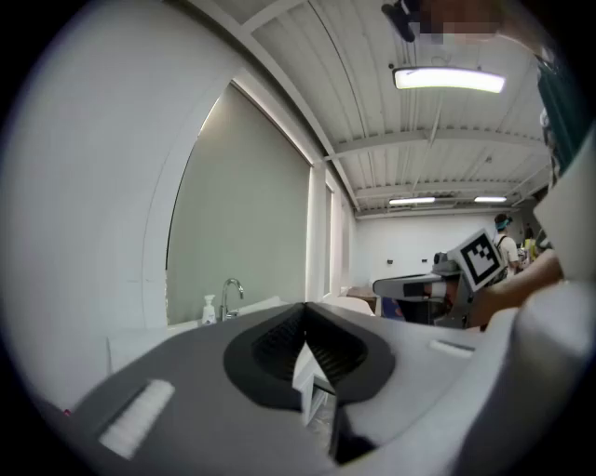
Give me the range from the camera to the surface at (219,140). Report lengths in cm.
76.1 cm from the camera.
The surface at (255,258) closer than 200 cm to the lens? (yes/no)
yes
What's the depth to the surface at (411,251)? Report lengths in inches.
142.8 in or so.
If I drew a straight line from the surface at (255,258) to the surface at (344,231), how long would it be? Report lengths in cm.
I'd say 305.8 cm.
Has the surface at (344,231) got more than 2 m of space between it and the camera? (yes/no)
yes
